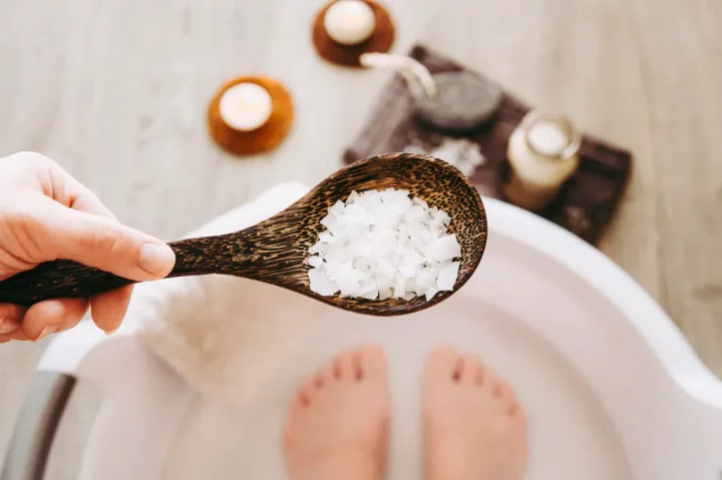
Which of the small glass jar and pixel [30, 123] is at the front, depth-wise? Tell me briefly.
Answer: The small glass jar is closest.
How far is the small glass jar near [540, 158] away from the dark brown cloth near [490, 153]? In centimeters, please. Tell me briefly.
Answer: Best guess: 8.5 cm.
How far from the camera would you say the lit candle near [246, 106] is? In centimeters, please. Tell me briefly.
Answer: I'd estimate 91.1 cm.
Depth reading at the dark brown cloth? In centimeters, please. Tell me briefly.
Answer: Estimated at 89.0 cm.
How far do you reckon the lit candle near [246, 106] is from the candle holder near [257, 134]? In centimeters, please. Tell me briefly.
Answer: The distance is about 3.3 cm.
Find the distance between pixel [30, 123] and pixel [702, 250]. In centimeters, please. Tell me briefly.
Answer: ~67.8 cm
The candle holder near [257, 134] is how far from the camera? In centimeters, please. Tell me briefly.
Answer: The camera is 93.0 cm from the candle holder near [257, 134].
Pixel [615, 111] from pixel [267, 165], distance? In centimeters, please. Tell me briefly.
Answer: Approximately 35.1 cm.
